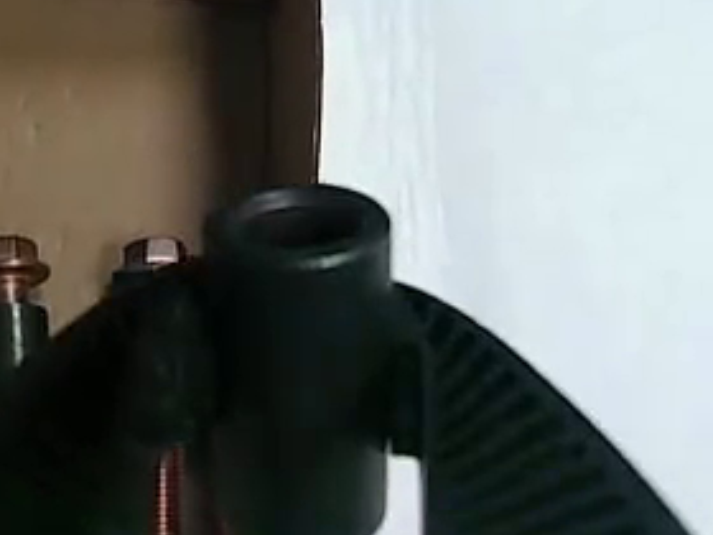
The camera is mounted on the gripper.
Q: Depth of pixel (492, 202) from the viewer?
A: Maybe 0.296 metres.
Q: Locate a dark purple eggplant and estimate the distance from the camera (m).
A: I can't tell, because I don't see any dark purple eggplant.
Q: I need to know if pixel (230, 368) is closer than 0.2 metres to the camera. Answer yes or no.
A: yes
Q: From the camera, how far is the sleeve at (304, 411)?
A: The sleeve at (304, 411) sits about 0.129 metres away.
